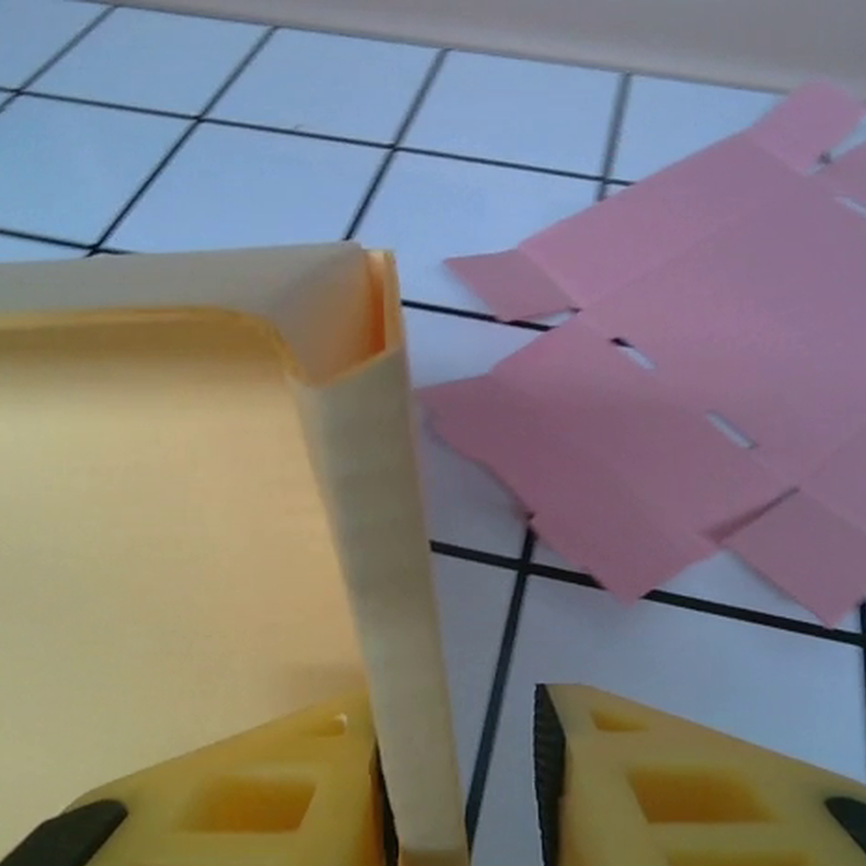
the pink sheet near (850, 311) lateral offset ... right 150 millimetres
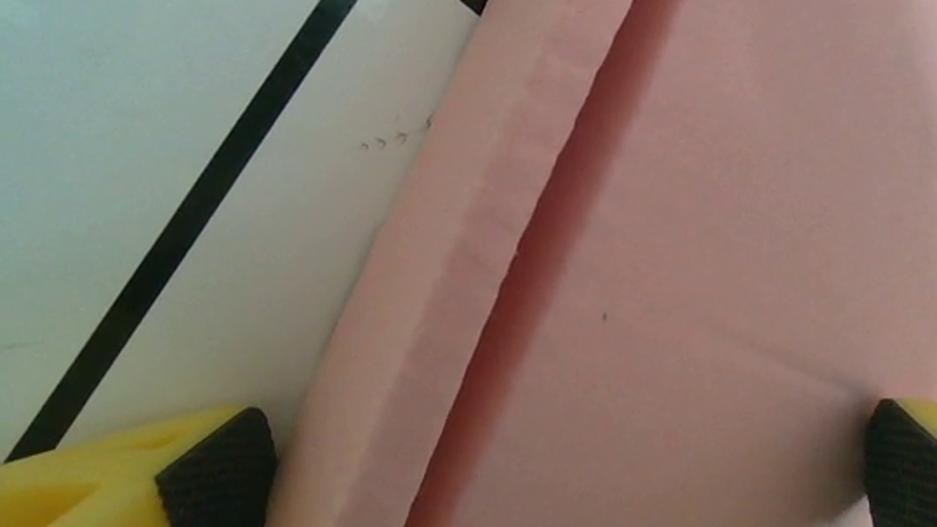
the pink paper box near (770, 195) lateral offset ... right 26 millimetres
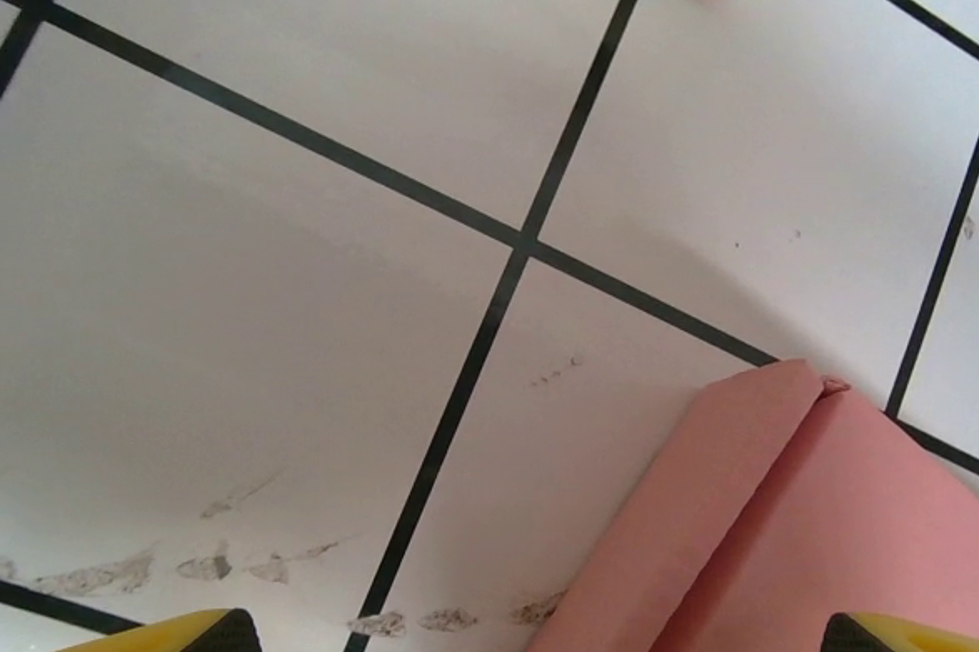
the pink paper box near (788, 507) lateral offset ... right 41 millimetres
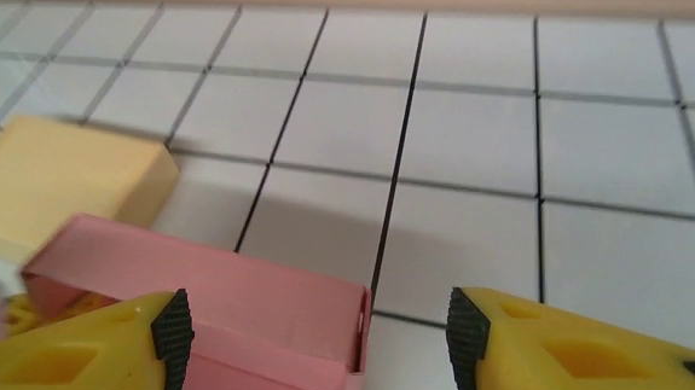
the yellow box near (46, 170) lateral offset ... left 202 millimetres
